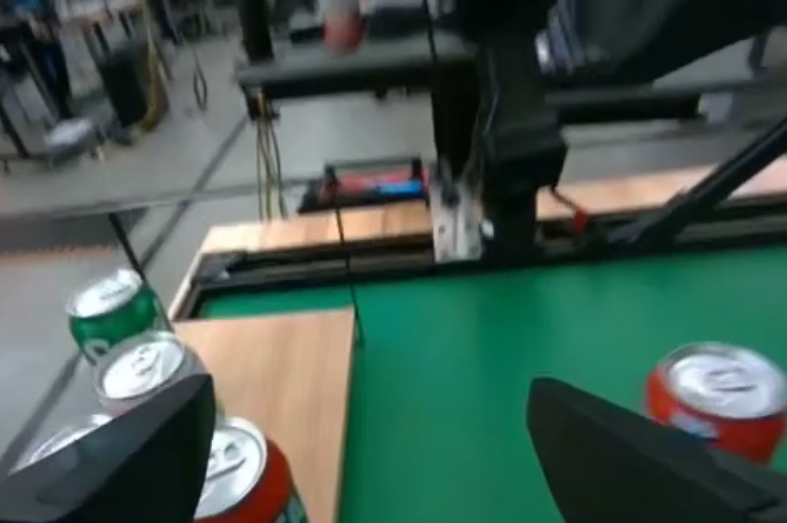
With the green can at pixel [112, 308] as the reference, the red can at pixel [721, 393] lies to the right in the picture.
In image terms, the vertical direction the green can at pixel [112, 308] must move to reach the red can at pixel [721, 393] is down.
